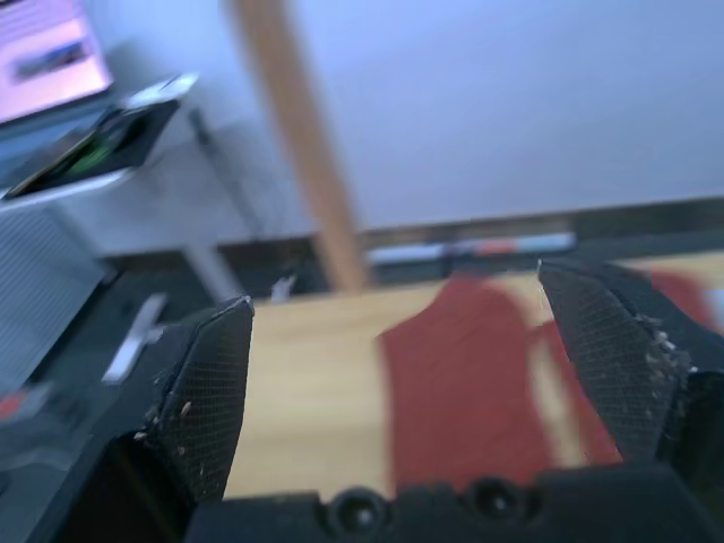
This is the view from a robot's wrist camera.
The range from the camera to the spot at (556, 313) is 10.4 centimeters.
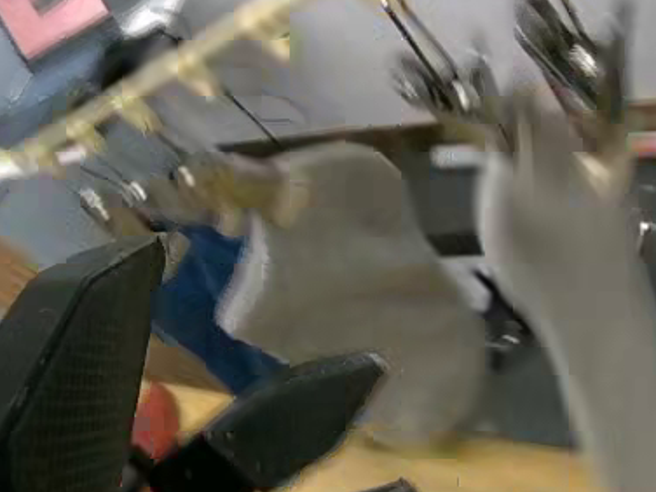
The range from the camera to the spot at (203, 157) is 23.5 centimeters.
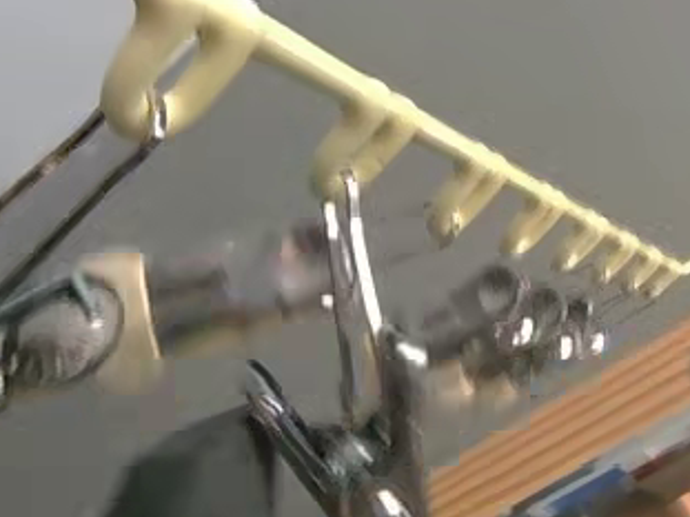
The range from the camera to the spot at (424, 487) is 13.0 centimeters.
